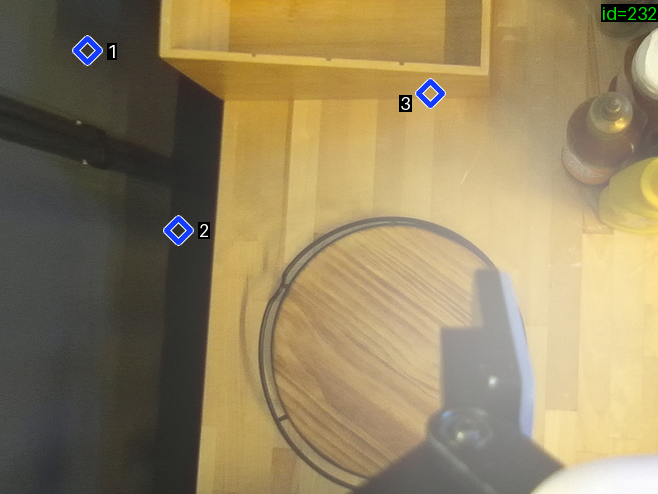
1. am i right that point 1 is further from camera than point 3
Yes.
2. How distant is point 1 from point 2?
The distance separating point 2 and point 1 is roughly 26 centimetres.
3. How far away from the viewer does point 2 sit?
The z-distance from the camera to point 2 is 97 centimetres.
